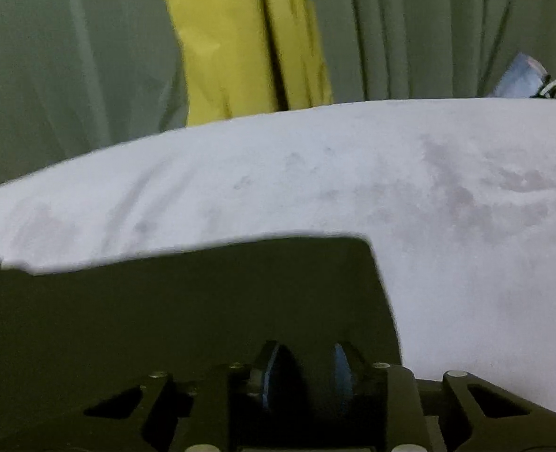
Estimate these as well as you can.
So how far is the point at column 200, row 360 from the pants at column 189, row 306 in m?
0.032 meters

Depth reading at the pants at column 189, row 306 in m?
0.172 meters

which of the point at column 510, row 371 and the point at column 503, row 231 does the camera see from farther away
The point at column 503, row 231

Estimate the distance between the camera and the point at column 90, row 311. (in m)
0.175 meters

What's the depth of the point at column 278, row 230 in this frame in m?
0.238 meters

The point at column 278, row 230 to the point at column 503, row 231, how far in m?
0.152 meters

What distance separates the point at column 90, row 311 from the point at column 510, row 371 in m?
0.225 meters

